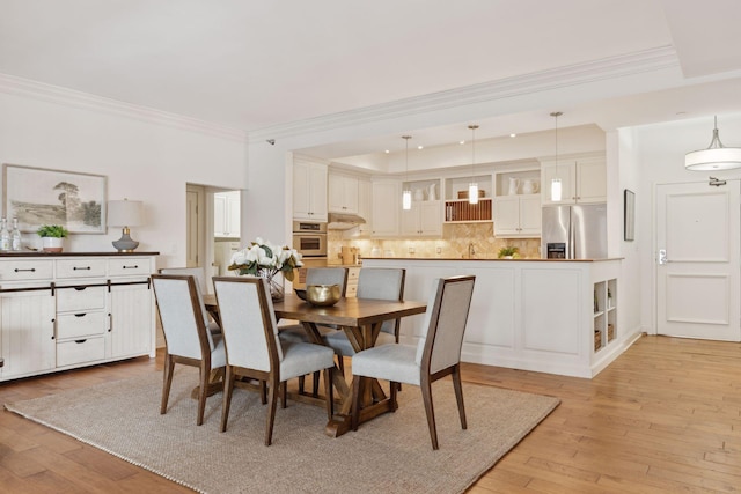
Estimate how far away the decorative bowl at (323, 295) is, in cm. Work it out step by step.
Endpoints: (305, 296), (341, 295)
True size ~ 23.0 cm
Size in pixels = sqrt((341 - 305)**2 + (296 - 295)**2) = 36 px
Focal length ~ 520 px
Depth = focal length * true size / size in pixels = 520 * 23.0 / 36 = 332.2 cm
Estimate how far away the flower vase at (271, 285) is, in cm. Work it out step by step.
Endpoints: (263, 269), (282, 300)
True size ~ 26.6 cm
Size in pixels = sqrt((282 - 263)**2 + (300 - 269)**2) = 36 px
Depth = focal length * true size / size in pixels = 520 * 26.6 / 36 = 384.2 cm
